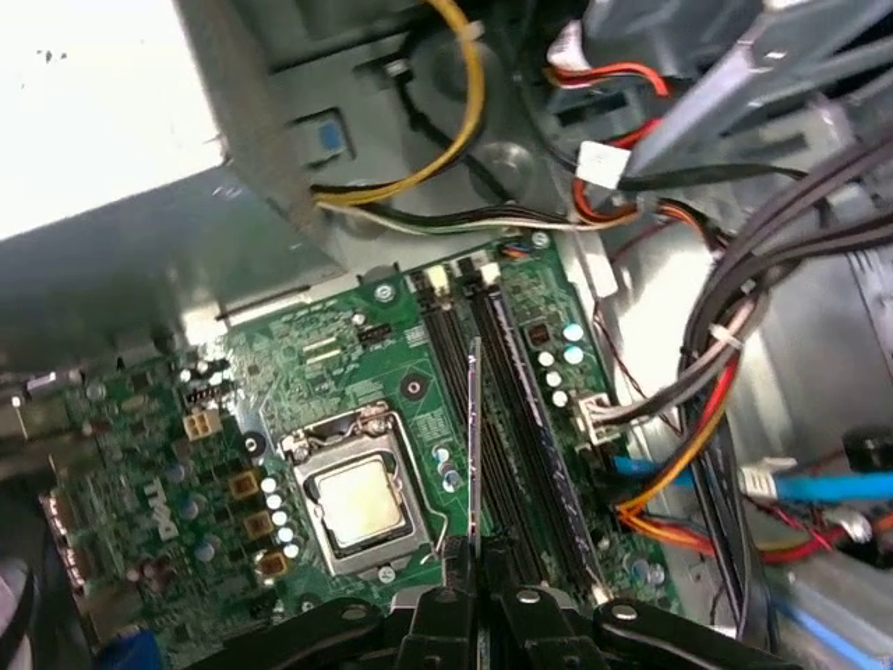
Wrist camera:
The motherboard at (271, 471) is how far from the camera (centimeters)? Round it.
Approx. 24cm
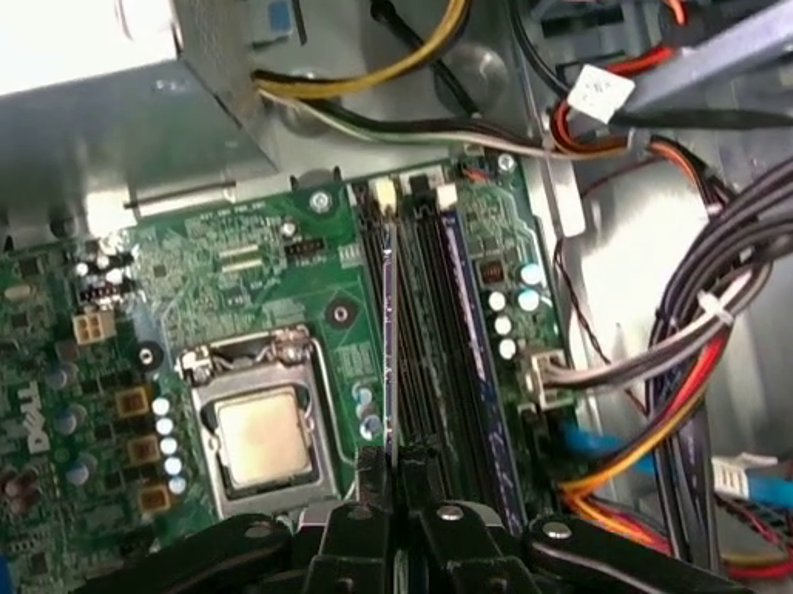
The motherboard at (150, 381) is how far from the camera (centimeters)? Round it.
Approx. 23cm
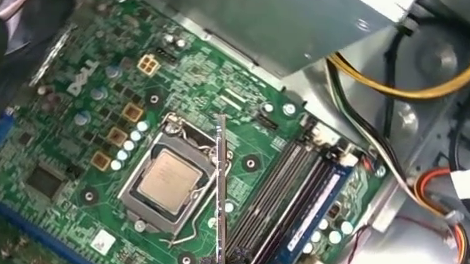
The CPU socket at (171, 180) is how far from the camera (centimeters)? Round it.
Approx. 25cm
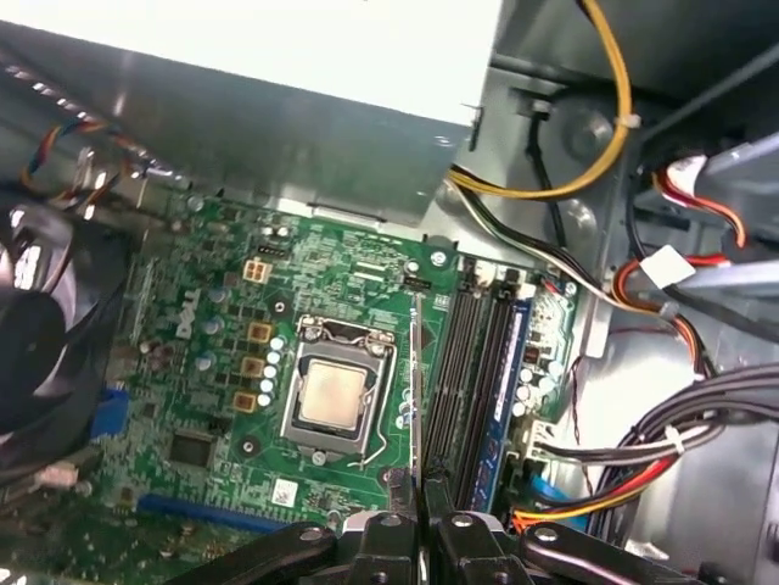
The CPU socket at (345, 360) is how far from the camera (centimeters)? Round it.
Approx. 25cm
